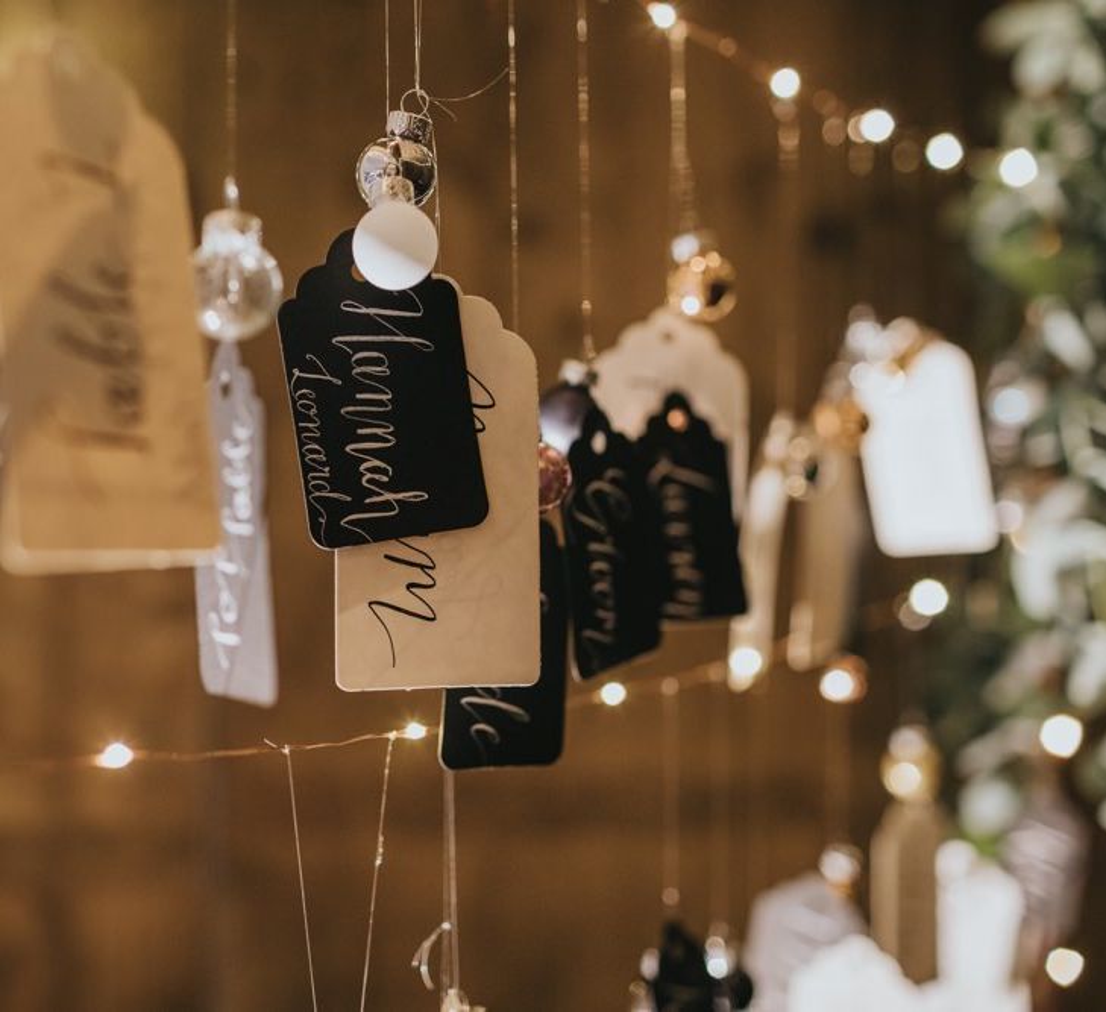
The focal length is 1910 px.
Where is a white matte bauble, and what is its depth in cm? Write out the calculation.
Pixel: (395, 245)
Edge pixels: (395, 290), (396, 201)
Apparent size = sqrt((396 - 395)^2 + (290 - 201)^2) = 89 px
Real size ≈ 2.1 cm
Depth = focal length * real size / apparent size = 1910 * 2.1 / 89 = 45.1 cm
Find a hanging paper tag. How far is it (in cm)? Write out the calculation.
Pixel: (457, 571)
Edge pixels: (414, 686), (524, 343)
Apparent size = sqrt((524 - 414)^2 + (686 - 343)^2) = 360 px
Real size ≈ 8.7 cm
Depth = focal length * real size / apparent size = 1910 * 8.7 / 360 = 46.2 cm
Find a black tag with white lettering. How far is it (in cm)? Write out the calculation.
Pixel: (378, 405)
Edge pixels: (345, 232), (408, 536)
Apparent size = sqrt((408 - 345)^2 + (536 - 232)^2) = 310 px
Real size ≈ 7.3 cm
Depth = focal length * real size / apparent size = 1910 * 7.3 / 310 = 45.0 cm
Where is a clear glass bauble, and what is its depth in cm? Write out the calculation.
Pixel: (234, 276)
Edge pixels: (231, 208), (238, 340)
Apparent size = sqrt((238 - 231)^2 + (340 - 208)^2) = 132 px
Real size ≈ 3.2 cm
Depth = focal length * real size / apparent size = 1910 * 3.2 / 132 = 46.3 cm
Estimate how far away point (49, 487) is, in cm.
37.5
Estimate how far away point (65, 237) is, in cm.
37.9
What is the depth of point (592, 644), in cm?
53.1
